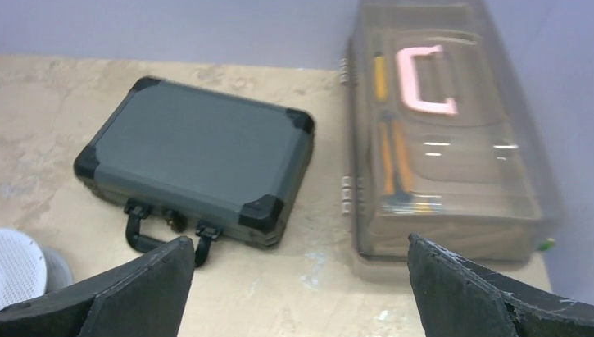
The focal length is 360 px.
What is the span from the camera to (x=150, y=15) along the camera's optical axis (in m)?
0.705

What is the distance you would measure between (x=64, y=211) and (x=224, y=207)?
0.307 m

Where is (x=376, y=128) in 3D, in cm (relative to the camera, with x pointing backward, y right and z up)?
(-42.1, 9.4, 4.7)

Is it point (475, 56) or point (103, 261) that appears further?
point (103, 261)

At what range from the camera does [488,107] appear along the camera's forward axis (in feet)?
1.345

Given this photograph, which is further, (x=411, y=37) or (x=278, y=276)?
(x=278, y=276)

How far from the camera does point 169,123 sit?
0.556 m

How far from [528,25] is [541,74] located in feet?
0.303

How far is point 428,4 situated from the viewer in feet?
1.752

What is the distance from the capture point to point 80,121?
0.696m

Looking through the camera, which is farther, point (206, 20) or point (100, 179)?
point (206, 20)

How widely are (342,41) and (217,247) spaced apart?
0.455m

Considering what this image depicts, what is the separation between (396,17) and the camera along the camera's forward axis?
0.515 meters

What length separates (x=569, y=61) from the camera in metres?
0.540

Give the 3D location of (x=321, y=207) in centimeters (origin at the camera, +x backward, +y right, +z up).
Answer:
(-58.0, 4.0, -6.3)

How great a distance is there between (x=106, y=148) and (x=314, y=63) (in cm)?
43.3

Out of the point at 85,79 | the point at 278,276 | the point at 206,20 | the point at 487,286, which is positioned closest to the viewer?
the point at 487,286

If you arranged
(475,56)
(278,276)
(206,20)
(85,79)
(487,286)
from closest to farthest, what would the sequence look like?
1. (487,286)
2. (475,56)
3. (278,276)
4. (206,20)
5. (85,79)

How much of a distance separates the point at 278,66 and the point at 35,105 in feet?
1.626

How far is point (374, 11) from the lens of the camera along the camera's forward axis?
1.752 ft

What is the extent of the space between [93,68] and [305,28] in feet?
1.534

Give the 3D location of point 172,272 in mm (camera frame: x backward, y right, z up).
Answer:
(-119, -42, -35)

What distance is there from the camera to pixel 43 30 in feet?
2.489
